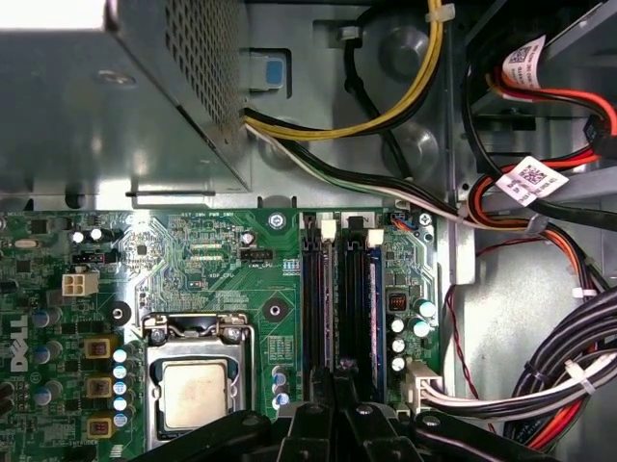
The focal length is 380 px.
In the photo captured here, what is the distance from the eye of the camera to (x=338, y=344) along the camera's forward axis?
0.174 m

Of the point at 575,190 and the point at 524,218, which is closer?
the point at 575,190

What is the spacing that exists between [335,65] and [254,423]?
17.3cm

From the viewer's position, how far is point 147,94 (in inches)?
2.49

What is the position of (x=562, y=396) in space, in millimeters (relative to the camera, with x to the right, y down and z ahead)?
(91, 57, 134)

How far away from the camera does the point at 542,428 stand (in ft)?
0.455

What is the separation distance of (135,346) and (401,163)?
0.519ft

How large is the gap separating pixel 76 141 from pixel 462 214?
15.3 cm

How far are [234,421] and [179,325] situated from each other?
96mm

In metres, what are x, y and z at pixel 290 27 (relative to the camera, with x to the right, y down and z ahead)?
(-0.009, -0.109, 0.198)

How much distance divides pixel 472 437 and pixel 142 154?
11.3 cm

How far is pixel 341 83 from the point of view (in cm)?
19.9

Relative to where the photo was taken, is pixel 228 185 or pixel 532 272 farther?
pixel 532 272

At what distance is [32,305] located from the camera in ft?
0.590

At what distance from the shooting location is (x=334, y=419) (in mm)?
105

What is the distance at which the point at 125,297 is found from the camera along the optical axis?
0.597 ft

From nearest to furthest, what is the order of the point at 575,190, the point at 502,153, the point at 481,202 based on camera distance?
the point at 575,190 → the point at 481,202 → the point at 502,153

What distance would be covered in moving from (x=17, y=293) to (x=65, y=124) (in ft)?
0.470

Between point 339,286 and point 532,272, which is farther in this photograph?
point 532,272

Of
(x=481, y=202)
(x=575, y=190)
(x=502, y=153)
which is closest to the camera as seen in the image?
(x=575, y=190)

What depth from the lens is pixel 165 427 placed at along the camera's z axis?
0.581 ft

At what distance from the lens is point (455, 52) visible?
19.6 centimetres

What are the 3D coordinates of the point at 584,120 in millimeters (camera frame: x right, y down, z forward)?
(146, -61, 199)
